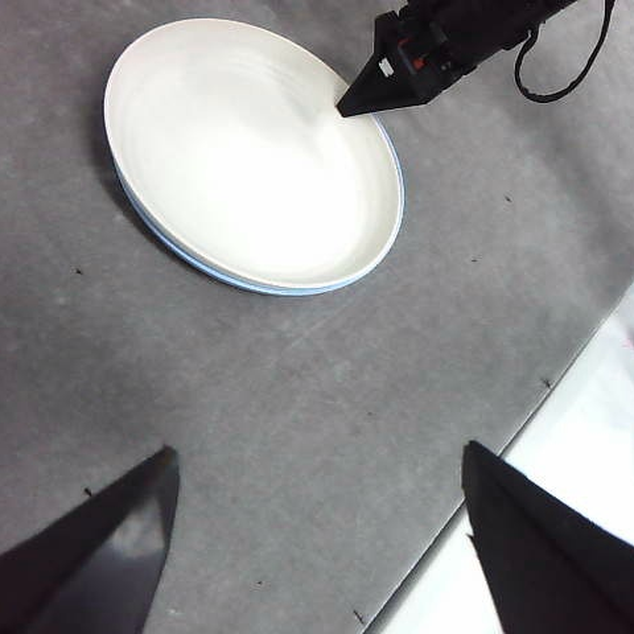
Input: Is the white plate's width bigger than 500mm?
a: Yes
b: No
Output: b
Input: For this image, determine the depth of the white plate.
a: 116mm
b: 219mm
c: 778mm
d: 413mm
Output: d
